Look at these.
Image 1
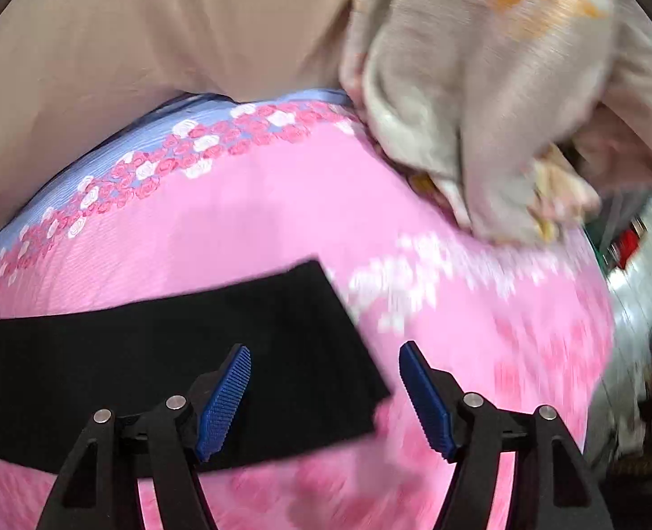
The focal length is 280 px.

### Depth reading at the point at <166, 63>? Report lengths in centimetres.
23.8 cm

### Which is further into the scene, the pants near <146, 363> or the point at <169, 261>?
The point at <169, 261>

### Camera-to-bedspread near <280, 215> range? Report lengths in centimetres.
26.2 cm

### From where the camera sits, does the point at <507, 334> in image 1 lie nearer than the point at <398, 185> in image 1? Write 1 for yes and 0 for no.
1

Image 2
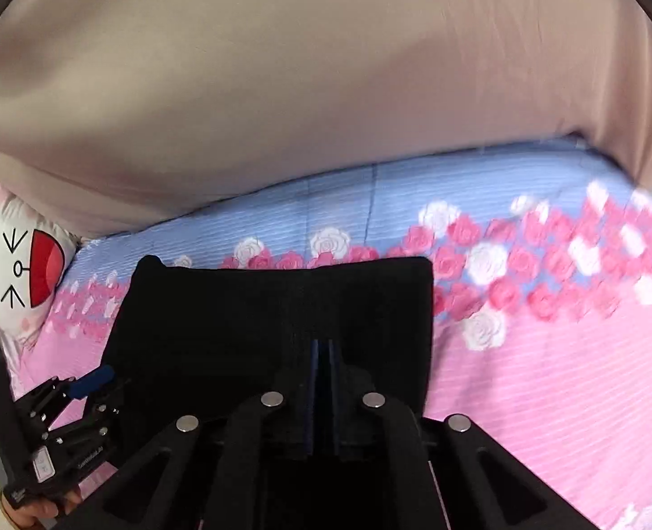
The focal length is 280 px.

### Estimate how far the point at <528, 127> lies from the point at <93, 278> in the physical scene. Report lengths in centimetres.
60.2 cm

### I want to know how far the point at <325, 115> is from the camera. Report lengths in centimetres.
20.7 cm

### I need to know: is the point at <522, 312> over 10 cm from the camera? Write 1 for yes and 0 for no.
1

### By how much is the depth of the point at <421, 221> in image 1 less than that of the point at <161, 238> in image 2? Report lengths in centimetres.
7.8 cm

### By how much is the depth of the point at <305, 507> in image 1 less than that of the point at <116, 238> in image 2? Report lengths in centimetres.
24.1 cm

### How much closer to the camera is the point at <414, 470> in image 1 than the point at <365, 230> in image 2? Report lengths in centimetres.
9.1 cm

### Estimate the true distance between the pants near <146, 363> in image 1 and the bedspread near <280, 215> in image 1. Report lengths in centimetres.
18.1 cm

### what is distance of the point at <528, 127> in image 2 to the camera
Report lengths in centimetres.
18.8 cm

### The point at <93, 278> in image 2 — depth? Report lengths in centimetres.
33.1 cm

